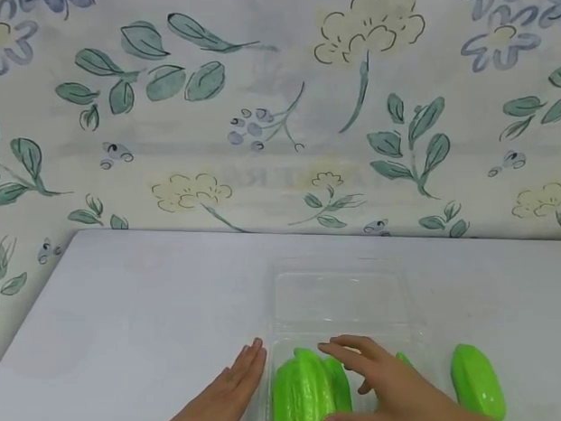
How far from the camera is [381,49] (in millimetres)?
547

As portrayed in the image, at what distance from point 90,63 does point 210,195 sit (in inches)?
10.60

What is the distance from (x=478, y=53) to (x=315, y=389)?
494mm

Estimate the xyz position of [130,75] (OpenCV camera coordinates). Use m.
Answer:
(-0.194, -0.194, 0.585)

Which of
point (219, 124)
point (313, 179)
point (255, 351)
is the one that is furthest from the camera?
point (313, 179)

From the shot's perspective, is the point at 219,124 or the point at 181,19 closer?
the point at 181,19

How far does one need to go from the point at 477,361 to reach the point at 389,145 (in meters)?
0.355

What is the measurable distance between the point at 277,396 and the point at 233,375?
0.207ft

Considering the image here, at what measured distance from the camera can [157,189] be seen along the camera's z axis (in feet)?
2.375

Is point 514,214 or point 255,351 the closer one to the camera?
point 255,351

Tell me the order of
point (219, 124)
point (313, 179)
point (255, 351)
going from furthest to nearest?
point (313, 179), point (219, 124), point (255, 351)

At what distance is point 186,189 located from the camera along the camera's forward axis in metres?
0.720

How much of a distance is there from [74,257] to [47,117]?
0.880 ft

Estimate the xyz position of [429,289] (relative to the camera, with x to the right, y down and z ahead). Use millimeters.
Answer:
(241, 141, 676)

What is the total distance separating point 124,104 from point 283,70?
225mm

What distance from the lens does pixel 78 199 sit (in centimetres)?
73.3

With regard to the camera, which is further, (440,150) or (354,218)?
(354,218)

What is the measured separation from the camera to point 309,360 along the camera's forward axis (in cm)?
48.8

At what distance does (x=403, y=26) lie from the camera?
20.66 inches

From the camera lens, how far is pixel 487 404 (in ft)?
1.572

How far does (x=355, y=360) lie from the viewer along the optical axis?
0.434 meters

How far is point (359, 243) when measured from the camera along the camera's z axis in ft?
2.528

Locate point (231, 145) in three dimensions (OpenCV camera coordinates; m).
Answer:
(-0.072, -0.107, 0.658)
